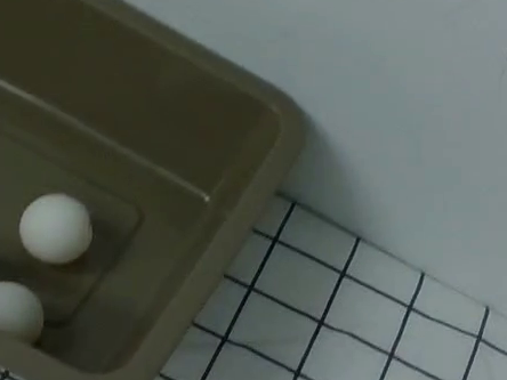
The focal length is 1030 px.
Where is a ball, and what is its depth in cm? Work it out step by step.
Pixel: (55, 228)
Edge pixels: (18, 229), (91, 229)
Span in the image = 91 − 18 = 73 px
Physical span ≈ 3.9 cm
Distance = focal length × physical span / span in the image = 1030 × 3.9 / 73 = 55.0 cm
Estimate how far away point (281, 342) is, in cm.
62.0
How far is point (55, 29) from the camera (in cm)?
60.0
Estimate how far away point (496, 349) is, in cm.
66.4
